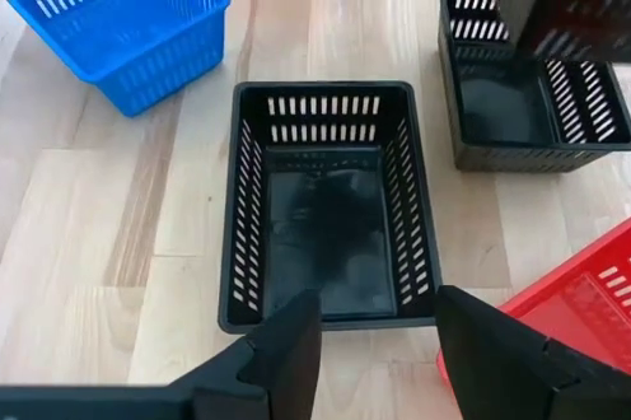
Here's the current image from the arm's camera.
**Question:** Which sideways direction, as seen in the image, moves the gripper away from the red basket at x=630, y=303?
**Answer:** left

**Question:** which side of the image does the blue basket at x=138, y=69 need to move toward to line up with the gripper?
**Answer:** right

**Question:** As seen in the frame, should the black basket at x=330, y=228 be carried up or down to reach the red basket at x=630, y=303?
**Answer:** down

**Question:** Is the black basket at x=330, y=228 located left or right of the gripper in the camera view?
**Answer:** left

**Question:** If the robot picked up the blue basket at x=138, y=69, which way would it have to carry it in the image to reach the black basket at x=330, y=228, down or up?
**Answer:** down

